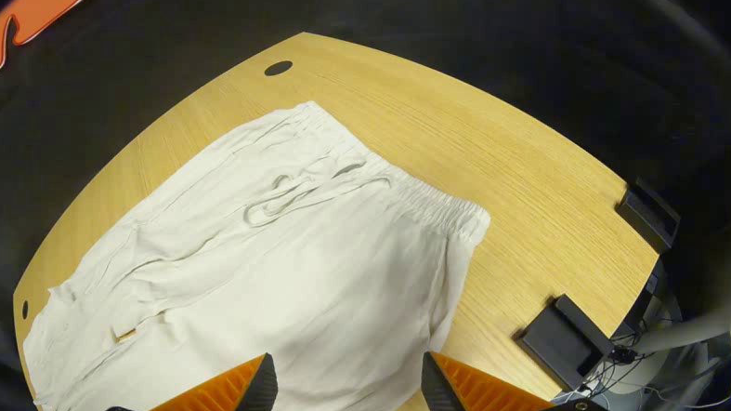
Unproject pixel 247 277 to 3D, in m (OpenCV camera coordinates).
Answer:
(-0.102, 0.070, 0.237)

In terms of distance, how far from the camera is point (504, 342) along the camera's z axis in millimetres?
190

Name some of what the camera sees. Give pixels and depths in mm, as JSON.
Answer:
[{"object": "drawstring", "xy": [310, 191], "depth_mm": 279}, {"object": "wooden table", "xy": [533, 199], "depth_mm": 252}]

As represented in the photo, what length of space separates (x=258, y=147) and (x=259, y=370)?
0.28m

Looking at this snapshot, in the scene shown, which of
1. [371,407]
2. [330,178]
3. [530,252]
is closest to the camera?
[371,407]

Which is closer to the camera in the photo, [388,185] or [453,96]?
[388,185]

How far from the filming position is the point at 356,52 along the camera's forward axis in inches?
17.51

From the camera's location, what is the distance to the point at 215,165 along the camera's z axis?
324mm

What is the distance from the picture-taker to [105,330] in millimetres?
220

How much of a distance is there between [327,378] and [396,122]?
0.977ft

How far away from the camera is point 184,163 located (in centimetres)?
35.2

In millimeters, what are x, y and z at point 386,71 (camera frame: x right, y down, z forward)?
(35, -223, 395)

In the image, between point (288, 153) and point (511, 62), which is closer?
point (288, 153)

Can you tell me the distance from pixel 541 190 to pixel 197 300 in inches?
13.72

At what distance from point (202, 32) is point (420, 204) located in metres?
0.51

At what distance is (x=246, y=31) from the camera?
45.2cm

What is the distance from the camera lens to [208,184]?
1.020 ft

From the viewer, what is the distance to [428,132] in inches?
12.33
